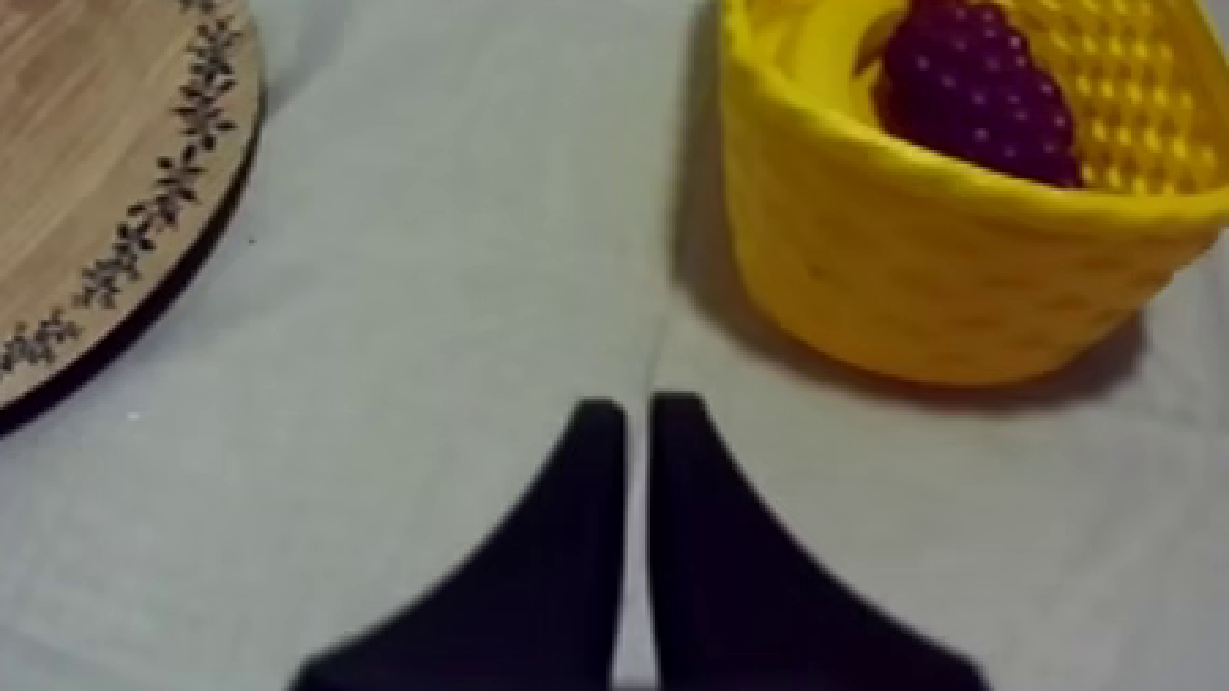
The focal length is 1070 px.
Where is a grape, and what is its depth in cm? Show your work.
Location: (976, 83)
Edges: (880, 52), (1071, 112)
Span in the image = √((1071 - 880)² + (112 - 52)²) = 200 px
True span ≈ 8.0 cm
Distance from the camera = focal length · true span / span in the image = 1070 · 8.0 / 200 = 42.8 cm
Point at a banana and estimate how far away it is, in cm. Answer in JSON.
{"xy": [823, 42], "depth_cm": 42.1}
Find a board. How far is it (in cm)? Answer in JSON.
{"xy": [36, 83], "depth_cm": 36.2}
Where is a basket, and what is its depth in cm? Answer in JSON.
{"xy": [962, 260], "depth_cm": 27.7}
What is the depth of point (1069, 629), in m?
0.283
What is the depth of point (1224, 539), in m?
0.313
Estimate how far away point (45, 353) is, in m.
0.274
